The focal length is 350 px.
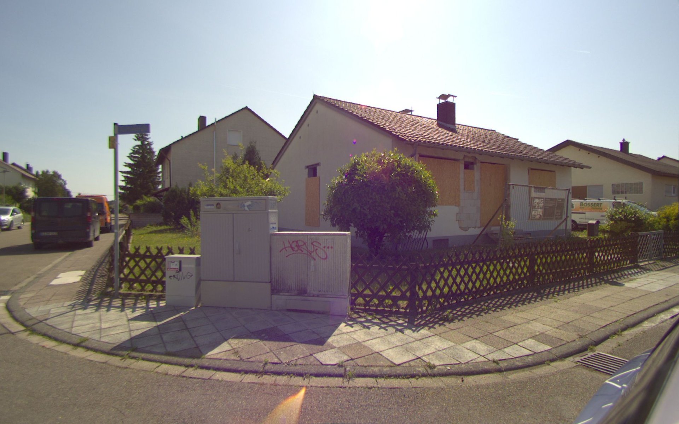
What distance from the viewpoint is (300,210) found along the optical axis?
1642 centimetres

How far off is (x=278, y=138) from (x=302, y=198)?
17.9 meters

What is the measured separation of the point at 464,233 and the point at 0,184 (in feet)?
215

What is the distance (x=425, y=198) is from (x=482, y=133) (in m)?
11.3

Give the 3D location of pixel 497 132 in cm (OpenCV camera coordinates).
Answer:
(920, -409, 1983)

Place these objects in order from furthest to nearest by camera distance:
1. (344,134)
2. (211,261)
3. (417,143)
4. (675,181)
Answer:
(675,181) > (344,134) > (417,143) > (211,261)

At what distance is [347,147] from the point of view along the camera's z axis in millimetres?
13114

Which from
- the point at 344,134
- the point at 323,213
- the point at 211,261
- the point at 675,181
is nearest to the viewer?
the point at 211,261

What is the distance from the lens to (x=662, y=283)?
6.92 m

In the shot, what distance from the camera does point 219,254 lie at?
5.21 m

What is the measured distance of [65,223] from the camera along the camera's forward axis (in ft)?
43.3

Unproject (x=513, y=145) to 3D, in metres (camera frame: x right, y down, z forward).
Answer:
(8.10, -2.73, 15.93)

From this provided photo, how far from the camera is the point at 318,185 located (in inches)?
584

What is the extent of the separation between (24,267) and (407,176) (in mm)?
10176

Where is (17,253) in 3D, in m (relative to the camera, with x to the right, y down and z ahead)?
(-10.93, 1.50, 12.09)

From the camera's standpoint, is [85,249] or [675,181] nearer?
[85,249]

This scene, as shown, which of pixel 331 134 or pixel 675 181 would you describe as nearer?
pixel 331 134

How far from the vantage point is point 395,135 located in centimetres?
1066

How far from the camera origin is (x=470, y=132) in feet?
54.6

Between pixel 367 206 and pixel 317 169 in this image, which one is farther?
pixel 317 169

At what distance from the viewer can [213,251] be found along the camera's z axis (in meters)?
5.23

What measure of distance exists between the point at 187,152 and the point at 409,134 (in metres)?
23.1

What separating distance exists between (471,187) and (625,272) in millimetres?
5655
